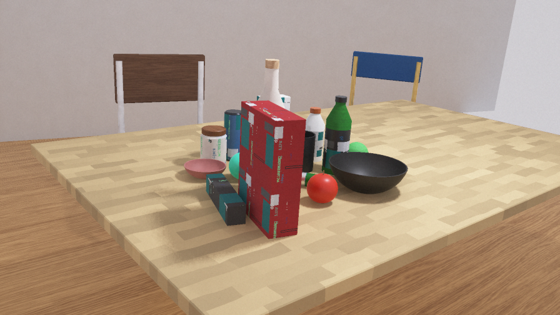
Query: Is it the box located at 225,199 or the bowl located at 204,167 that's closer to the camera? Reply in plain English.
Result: Looking at the box located at 225,199 and the bowl located at 204,167, what sits nearer the lens is the box.
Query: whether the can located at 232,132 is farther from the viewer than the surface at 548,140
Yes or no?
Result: No
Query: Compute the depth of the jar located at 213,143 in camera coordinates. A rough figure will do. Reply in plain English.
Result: From the lens, the jar located at 213,143 is about 1.2 metres away.
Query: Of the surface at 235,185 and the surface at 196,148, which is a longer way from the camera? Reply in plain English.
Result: When the surface at 235,185 and the surface at 196,148 are compared by camera distance, the farther is the surface at 196,148.
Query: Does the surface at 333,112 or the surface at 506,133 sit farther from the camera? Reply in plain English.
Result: Of the two, the surface at 333,112 and the surface at 506,133, the farther is the surface at 506,133.
